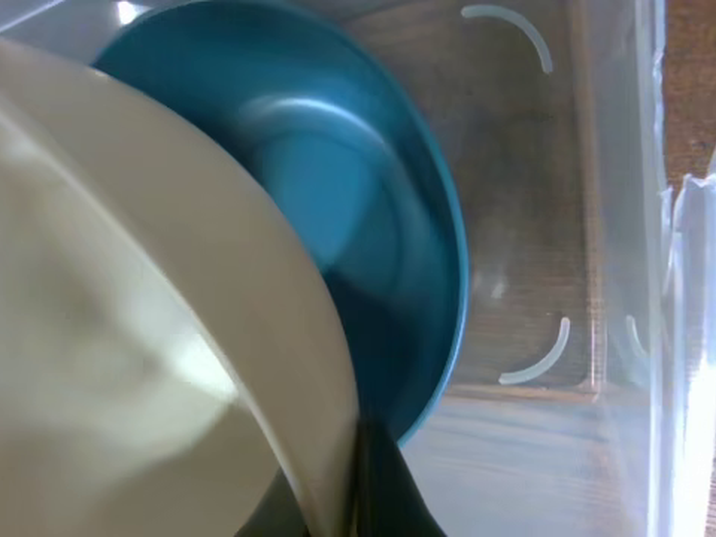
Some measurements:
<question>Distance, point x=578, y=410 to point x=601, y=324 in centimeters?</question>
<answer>approximately 3.9 cm</answer>
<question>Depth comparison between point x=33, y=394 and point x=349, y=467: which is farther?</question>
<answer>point x=33, y=394</answer>
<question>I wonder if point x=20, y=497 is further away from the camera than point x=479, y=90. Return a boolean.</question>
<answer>false</answer>
